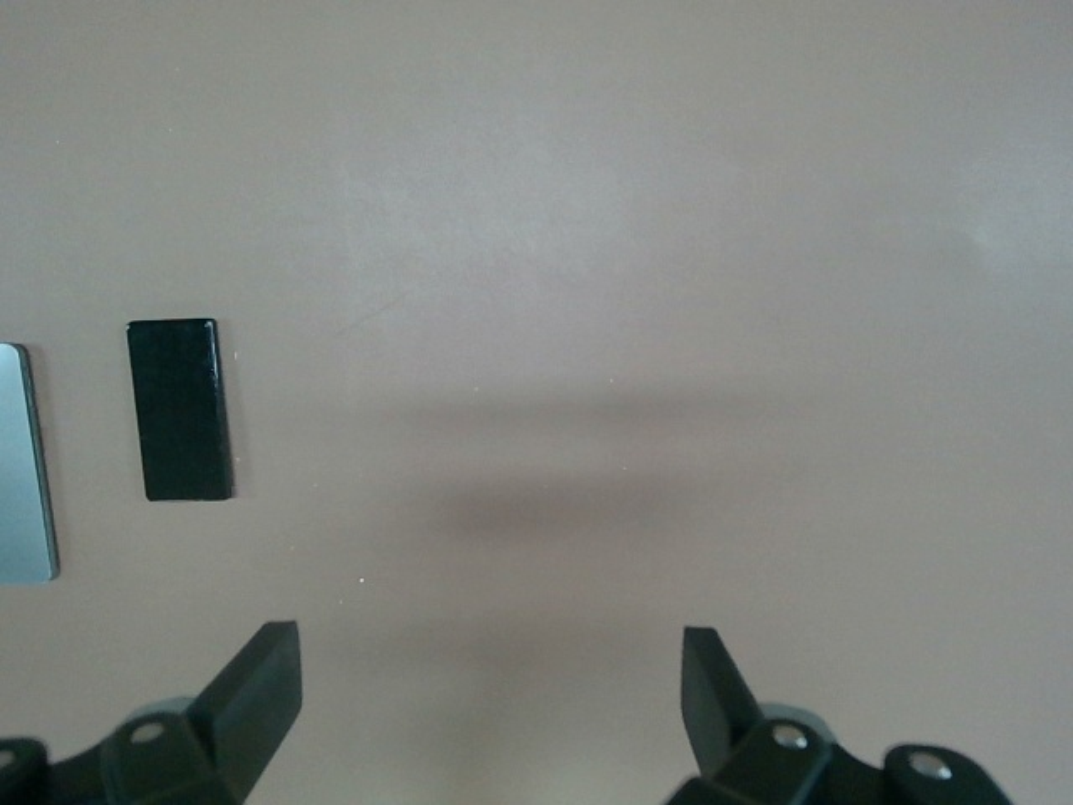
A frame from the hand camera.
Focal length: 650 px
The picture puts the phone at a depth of 56 cm.
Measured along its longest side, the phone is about 16 cm.
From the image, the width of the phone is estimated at 8 cm.
